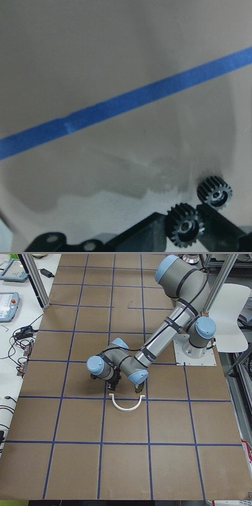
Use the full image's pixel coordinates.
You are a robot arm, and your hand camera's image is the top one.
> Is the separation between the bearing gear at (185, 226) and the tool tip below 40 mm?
Yes.
